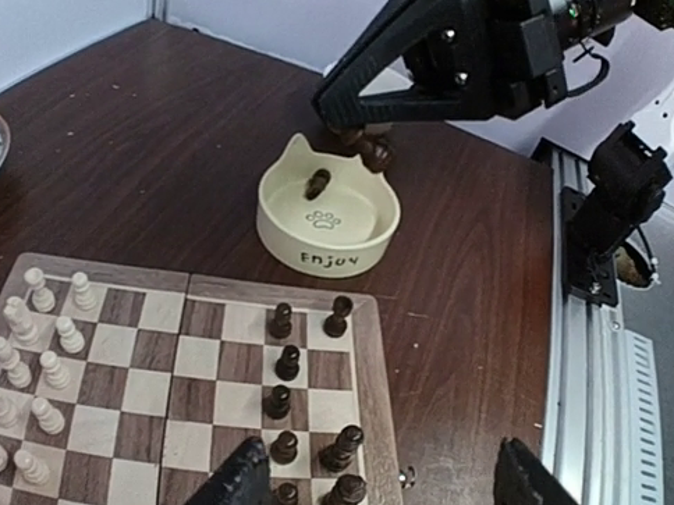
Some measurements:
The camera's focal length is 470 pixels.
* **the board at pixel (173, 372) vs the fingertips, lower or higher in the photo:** Higher
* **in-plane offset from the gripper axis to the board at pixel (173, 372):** Left by 133 mm, then down by 111 mm
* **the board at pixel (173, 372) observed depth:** 267 mm
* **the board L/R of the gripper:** Left
